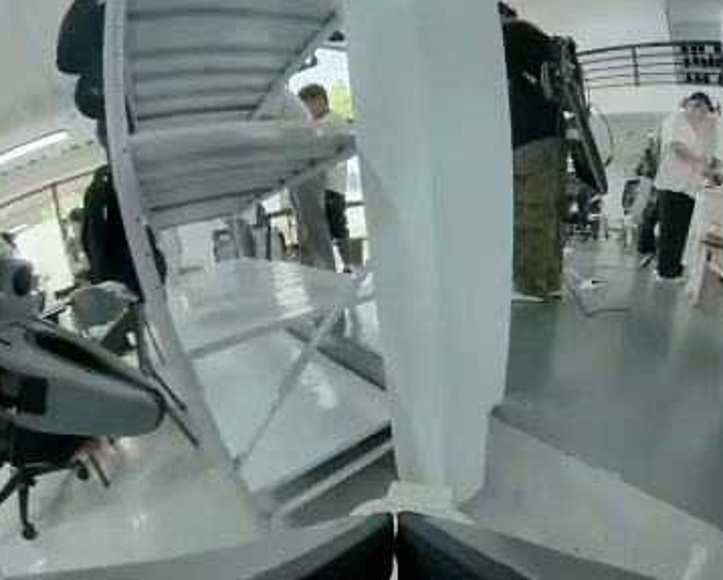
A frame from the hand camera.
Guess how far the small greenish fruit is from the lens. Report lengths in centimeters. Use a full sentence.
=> I'd need a view that shows the small greenish fruit, and this one doesn't.
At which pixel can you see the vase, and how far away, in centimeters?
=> This image doesn't seem to have a vase in it.
dist the spot at (x=568, y=124) to the spot at (x=445, y=324) in centimeters? Use a full sentence.
=> The 3D distance between the spot at (x=568, y=124) and the spot at (x=445, y=324) comes to 150.8 centimetres.
Estimate the distance between the camera and the white pillar. Report lengths in centimeters. Use a full sentence.
=> The camera is separated from the white pillar by 49.9 centimetres.
